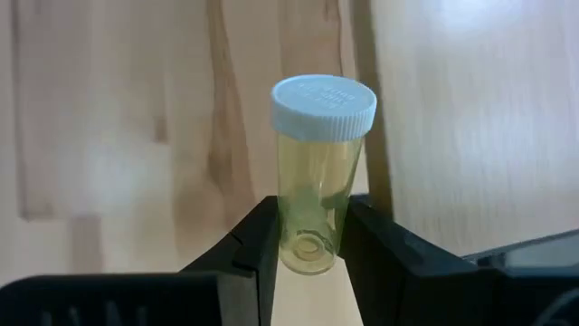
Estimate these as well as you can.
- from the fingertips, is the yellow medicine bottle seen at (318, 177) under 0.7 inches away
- No
